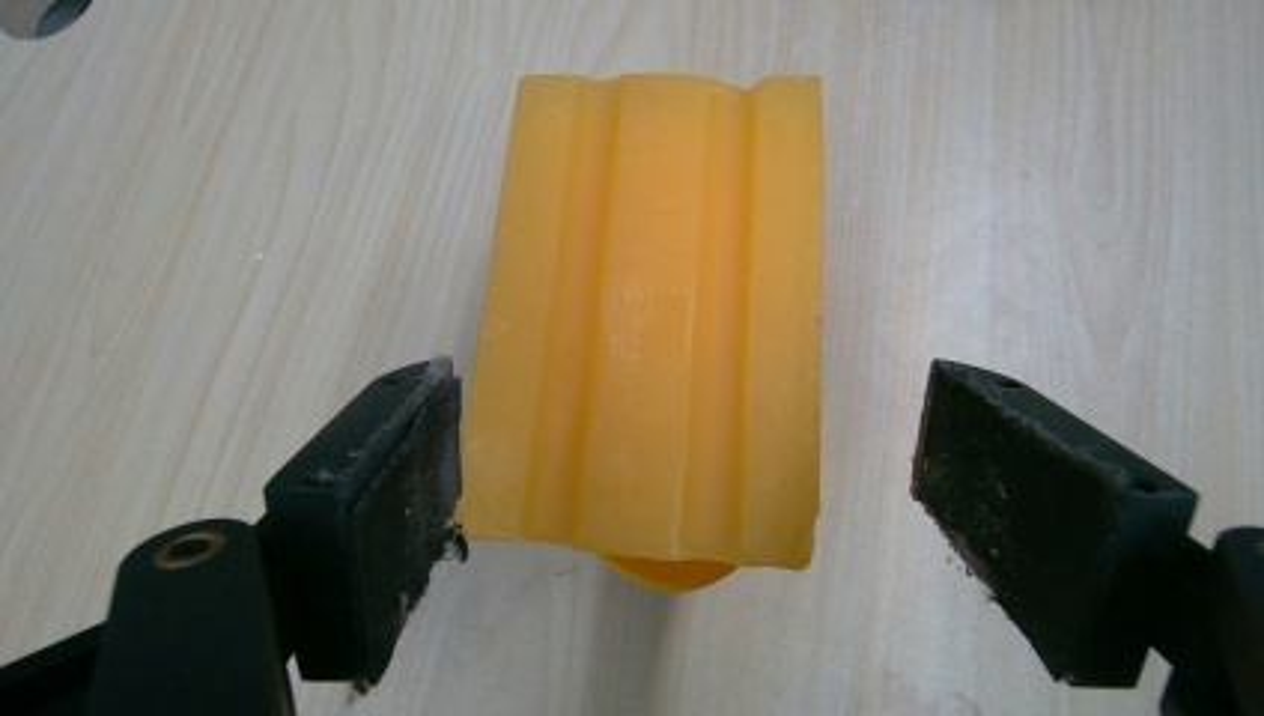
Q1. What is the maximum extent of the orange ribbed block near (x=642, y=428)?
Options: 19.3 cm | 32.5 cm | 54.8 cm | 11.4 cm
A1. 11.4 cm

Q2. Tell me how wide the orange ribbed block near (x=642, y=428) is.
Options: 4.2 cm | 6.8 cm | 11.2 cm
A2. 6.8 cm

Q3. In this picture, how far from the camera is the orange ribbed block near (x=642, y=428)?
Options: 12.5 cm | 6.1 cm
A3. 12.5 cm

